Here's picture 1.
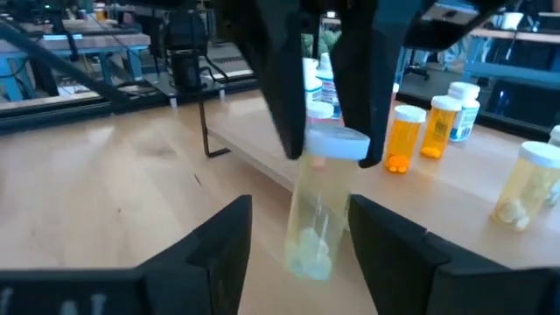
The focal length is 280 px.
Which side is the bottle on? right
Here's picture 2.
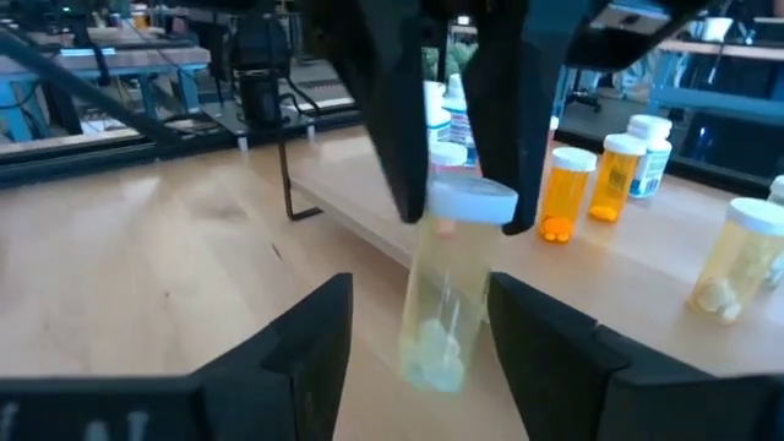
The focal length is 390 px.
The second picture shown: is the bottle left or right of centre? right
